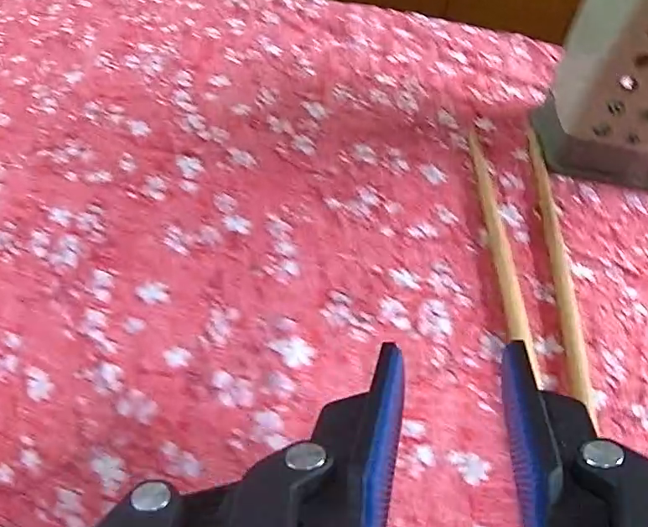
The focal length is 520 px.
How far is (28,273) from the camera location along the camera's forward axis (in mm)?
179

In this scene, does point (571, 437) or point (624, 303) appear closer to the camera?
point (571, 437)

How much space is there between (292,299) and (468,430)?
0.245 feet

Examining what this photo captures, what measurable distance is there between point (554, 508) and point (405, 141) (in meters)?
0.201

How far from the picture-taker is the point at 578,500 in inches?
2.56

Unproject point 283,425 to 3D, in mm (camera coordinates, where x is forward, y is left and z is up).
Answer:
(154, 14, -50)

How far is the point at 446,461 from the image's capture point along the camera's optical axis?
0.490 ft

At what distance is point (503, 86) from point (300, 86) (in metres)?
0.122

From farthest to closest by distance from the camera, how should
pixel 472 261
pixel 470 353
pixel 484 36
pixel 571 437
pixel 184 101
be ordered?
1. pixel 484 36
2. pixel 184 101
3. pixel 472 261
4. pixel 470 353
5. pixel 571 437

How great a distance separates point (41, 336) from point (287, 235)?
0.103 meters

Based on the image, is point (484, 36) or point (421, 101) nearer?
point (421, 101)

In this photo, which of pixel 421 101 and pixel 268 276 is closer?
pixel 268 276

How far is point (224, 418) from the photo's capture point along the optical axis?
0.155 metres

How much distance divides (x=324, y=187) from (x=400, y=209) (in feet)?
0.111

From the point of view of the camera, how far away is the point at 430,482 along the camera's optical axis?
14.5 centimetres

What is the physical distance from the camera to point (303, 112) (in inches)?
9.77

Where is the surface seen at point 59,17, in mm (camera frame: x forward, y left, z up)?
(296, 195, 161)

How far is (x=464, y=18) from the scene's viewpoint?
126.4 centimetres

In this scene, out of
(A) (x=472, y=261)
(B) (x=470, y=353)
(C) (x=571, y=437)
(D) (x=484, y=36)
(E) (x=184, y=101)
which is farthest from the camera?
(D) (x=484, y=36)

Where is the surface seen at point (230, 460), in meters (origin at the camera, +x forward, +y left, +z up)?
(0.147, 0.031, -0.058)

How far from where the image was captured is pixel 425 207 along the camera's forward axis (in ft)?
0.706

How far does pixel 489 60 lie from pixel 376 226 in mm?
168

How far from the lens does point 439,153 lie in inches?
9.38
